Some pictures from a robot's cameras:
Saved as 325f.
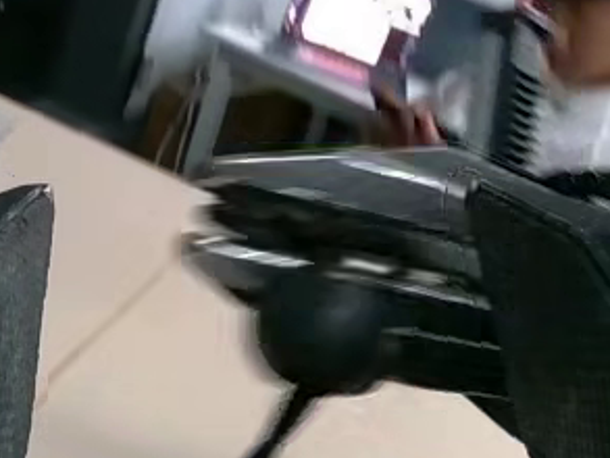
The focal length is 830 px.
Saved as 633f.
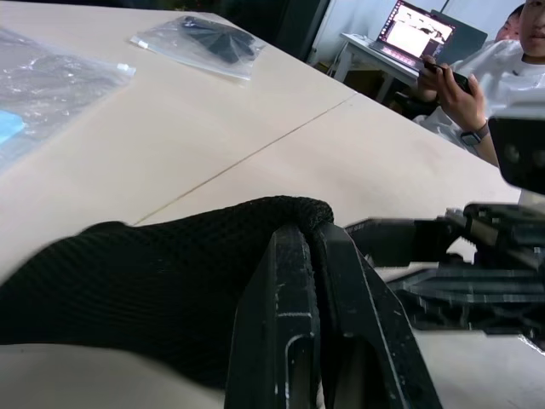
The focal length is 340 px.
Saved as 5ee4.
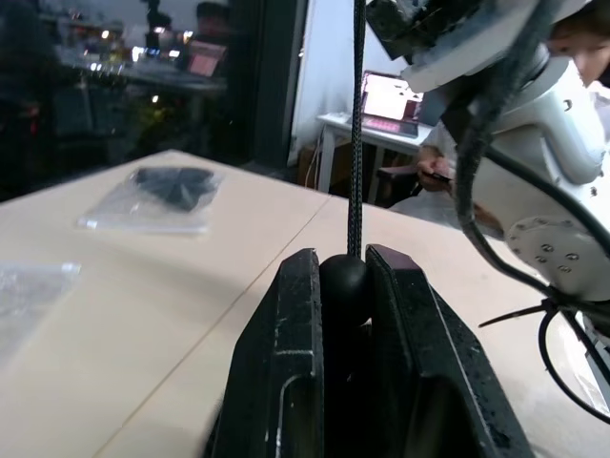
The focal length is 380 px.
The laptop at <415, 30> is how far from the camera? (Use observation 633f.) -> 57.2 inches
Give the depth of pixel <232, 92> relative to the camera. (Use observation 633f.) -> 18.0 inches
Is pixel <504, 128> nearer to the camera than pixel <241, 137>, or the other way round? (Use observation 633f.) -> pixel <504, 128>
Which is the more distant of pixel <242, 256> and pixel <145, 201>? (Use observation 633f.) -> pixel <145, 201>
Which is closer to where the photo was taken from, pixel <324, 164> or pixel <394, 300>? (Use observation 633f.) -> pixel <394, 300>
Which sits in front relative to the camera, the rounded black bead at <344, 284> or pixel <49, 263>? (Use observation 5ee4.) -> the rounded black bead at <344, 284>
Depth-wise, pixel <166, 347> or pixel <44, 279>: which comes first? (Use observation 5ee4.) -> pixel <166, 347>
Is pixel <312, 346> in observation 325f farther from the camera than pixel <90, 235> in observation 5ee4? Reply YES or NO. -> NO
